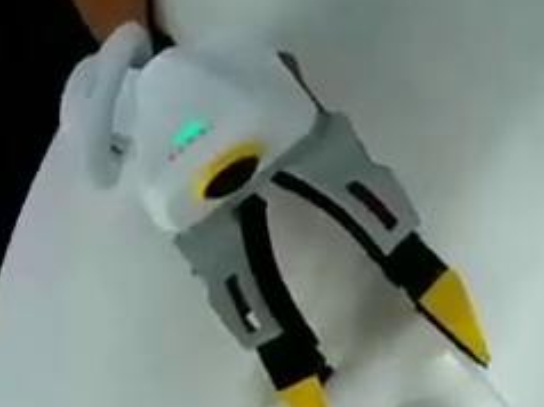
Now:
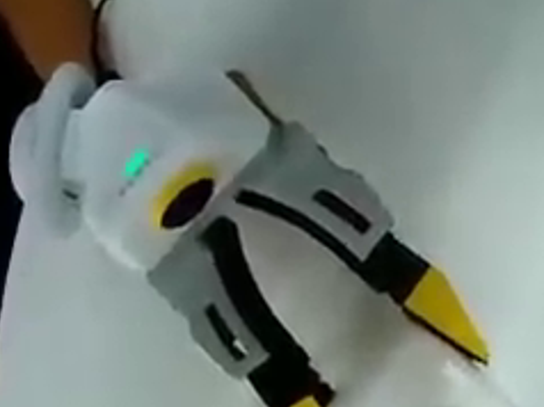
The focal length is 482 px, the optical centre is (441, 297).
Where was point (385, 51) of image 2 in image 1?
[427, 55]
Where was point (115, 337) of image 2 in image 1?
[126, 290]
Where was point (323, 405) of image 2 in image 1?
[323, 382]
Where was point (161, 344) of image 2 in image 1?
[171, 303]
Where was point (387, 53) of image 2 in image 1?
[429, 58]
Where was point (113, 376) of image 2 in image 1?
[117, 328]
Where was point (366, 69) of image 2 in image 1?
[408, 70]
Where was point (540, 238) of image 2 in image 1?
out of view
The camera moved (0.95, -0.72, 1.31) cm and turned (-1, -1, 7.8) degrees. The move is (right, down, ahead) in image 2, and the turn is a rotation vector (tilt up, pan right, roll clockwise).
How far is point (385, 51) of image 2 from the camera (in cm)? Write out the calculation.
In image 1: (427, 55)
Lens distortion: too large to triangulate
Depth by eye ~ 27.1 cm
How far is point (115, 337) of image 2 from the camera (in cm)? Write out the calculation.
In image 1: (126, 290)
Lens distortion: too large to triangulate
Depth by eye ~ 27.2 cm
